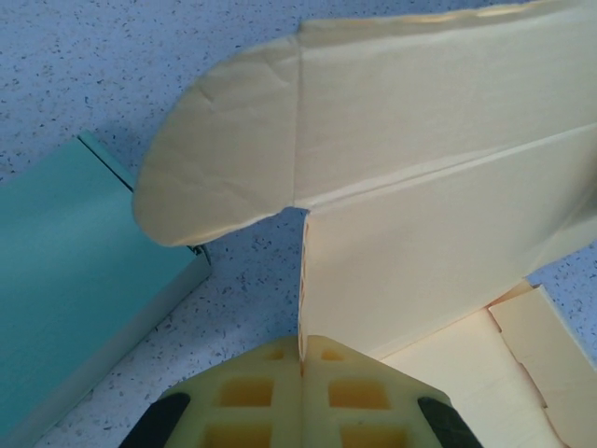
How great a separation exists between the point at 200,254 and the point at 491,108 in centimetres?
14.6

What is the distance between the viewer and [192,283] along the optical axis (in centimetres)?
20.7

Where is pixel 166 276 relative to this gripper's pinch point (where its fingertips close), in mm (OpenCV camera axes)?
(-67, -8, 86)

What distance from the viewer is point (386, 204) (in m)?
0.089

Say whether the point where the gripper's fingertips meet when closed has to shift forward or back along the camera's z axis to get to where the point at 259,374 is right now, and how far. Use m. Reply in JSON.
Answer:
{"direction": "back", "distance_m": 0.022}

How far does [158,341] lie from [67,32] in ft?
0.844

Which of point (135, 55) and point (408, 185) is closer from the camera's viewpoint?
point (408, 185)

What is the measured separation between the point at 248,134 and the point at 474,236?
0.097 metres

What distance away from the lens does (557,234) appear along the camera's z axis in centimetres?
16.2

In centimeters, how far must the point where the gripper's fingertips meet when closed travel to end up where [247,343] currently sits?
12.6

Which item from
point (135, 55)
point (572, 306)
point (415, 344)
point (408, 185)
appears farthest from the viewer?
point (135, 55)

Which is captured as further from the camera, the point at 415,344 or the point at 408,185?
the point at 415,344

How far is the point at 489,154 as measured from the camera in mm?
95

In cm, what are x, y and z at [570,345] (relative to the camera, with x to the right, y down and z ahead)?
(14.4, 6.5, 19.0)

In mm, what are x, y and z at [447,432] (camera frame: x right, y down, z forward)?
(22, 31, 53)

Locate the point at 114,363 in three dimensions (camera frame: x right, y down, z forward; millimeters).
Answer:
(-100, 76, 195)

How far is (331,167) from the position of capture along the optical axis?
73mm

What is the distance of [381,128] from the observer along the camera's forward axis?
0.237 feet

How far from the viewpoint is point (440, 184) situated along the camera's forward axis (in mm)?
94

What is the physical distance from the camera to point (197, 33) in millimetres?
300

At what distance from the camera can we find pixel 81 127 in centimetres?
25.5

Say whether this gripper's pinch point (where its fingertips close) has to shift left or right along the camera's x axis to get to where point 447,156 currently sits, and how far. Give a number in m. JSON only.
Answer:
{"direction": "right", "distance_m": 0.035}

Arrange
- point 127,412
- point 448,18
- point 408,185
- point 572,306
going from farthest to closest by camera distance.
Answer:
1. point 572,306
2. point 127,412
3. point 408,185
4. point 448,18

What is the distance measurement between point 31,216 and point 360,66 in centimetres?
19.3

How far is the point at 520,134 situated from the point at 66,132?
10.82 inches

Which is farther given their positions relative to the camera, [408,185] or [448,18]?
[408,185]

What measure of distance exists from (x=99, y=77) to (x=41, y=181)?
12.1 cm
